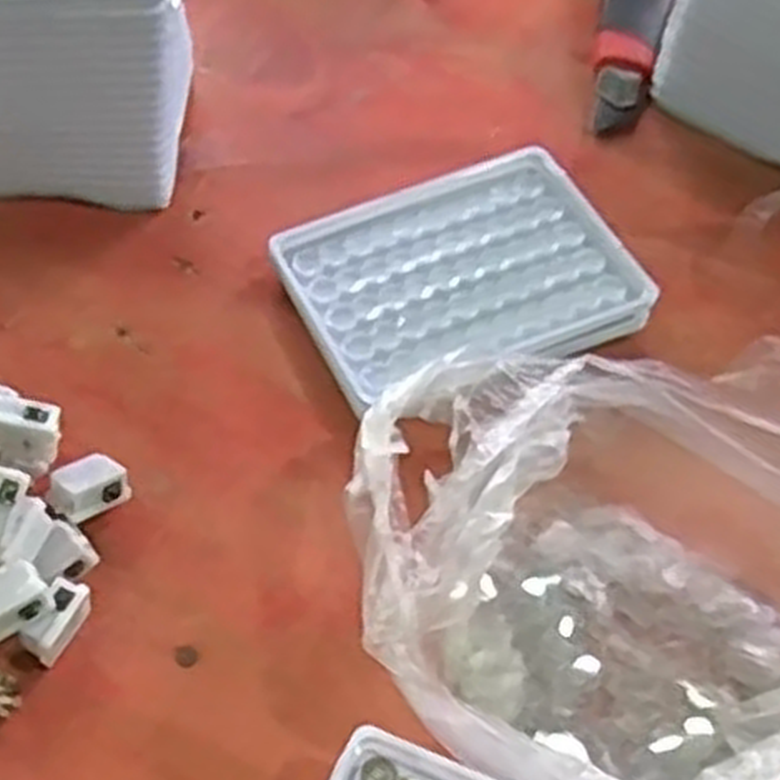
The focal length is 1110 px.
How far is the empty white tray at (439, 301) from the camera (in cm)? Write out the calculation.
Edges: (309, 333), (610, 230)
Actual span ≈ 13.2 cm
Span in pixels = √((610 - 309)² + (333 - 230)²) = 318 px
Distance = focal length · actual span / span in pixels = 1110 · 13.2 / 318 = 46.1 cm
